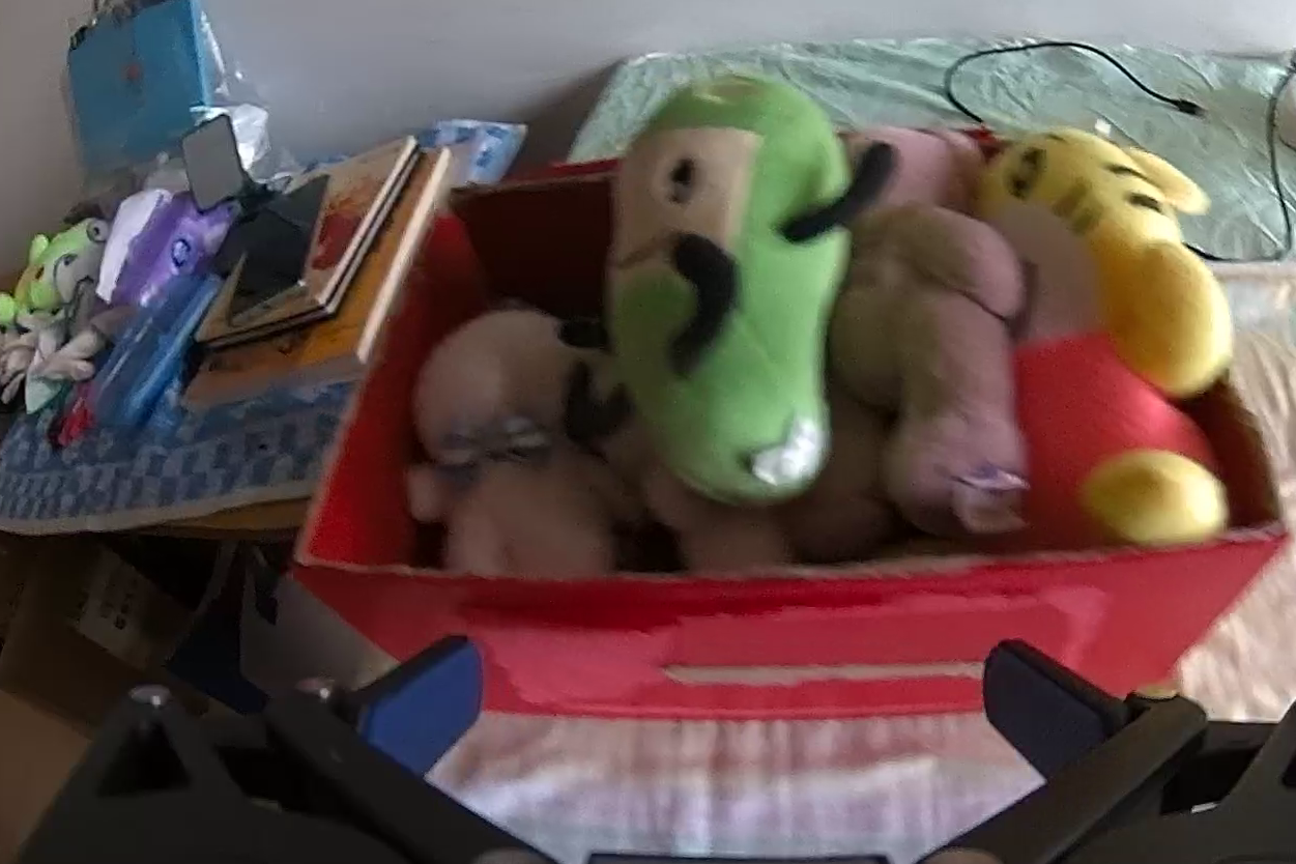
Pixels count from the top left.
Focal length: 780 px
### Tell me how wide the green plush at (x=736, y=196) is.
65 mm

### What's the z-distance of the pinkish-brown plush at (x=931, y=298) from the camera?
223 mm

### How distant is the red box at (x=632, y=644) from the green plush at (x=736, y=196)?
128 mm

